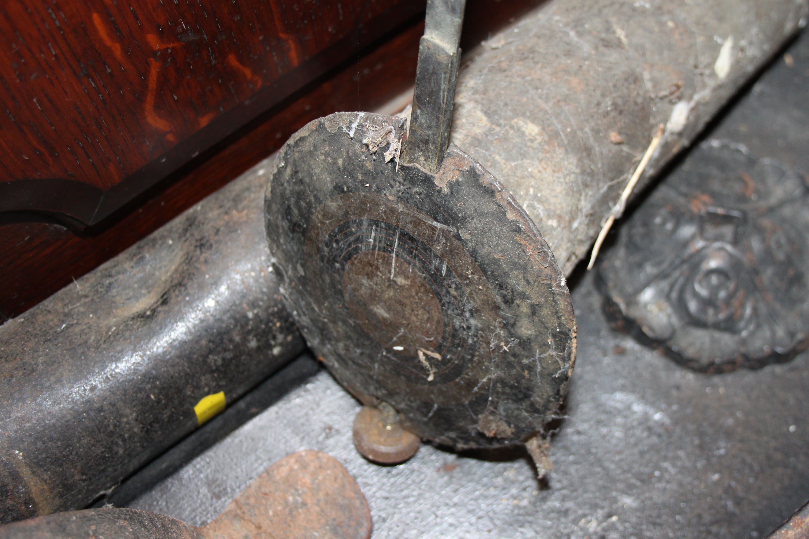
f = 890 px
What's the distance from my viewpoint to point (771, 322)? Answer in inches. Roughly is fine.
15 in
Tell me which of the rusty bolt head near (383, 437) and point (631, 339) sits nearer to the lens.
The rusty bolt head near (383, 437)
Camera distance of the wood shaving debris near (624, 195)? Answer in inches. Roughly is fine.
13 in
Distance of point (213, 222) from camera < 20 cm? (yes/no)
No
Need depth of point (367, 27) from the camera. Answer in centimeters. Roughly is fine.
35 cm
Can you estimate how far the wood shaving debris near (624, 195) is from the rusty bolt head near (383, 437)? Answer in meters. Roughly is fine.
0.13 m
